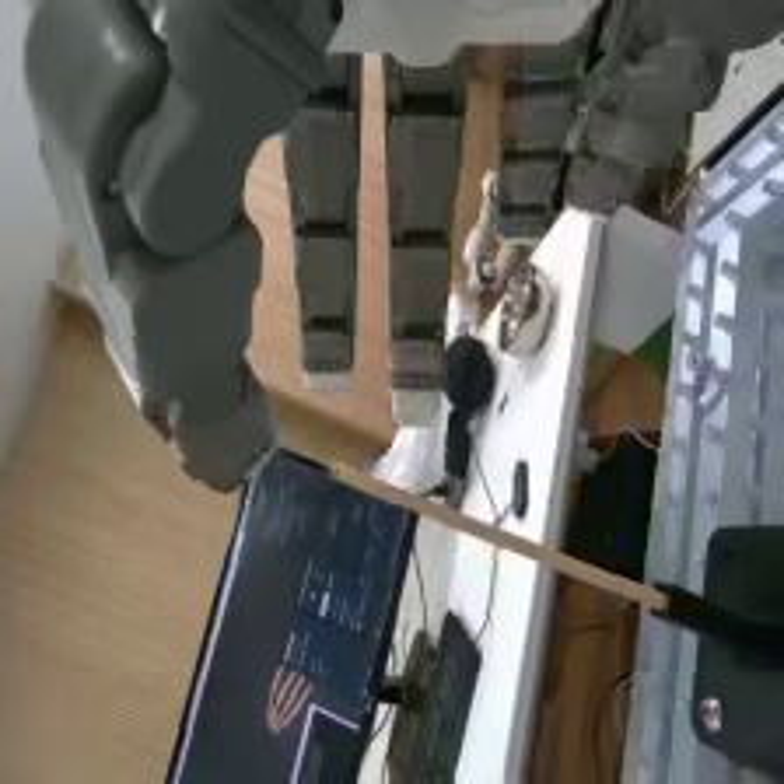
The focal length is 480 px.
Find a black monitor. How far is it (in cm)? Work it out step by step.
Location: (292, 596)
Edge pixels: (211, 613), (387, 657)
Size in the image = √((387 − 211)² + (657 − 613)²) = 181 px
Actual size ≈ 32.9 cm
Distance = focal length × actual size / size in the image = 480 × 32.9 / 181 = 87.2 cm
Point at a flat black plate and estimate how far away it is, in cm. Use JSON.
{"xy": [747, 561], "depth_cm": 20.4}
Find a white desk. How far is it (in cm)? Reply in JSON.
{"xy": [554, 316], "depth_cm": 70.6}
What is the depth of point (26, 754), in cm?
222.6
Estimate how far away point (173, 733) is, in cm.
229.7
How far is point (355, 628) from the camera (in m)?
0.863
